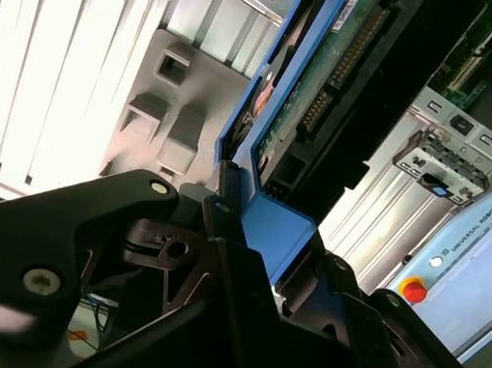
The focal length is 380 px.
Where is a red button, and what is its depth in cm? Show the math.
Location: (414, 292)
Edges: (406, 284), (423, 301)
Apparent size = √((423 − 406)² + (301 − 284)²) = 24 px
True size ≈ 3.3 cm
Depth = focal length × true size ÷ apparent size = 380 × 3.3 ÷ 24 = 52.2 cm
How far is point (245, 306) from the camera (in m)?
0.080
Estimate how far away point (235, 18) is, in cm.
40.4
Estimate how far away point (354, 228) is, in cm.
53.5
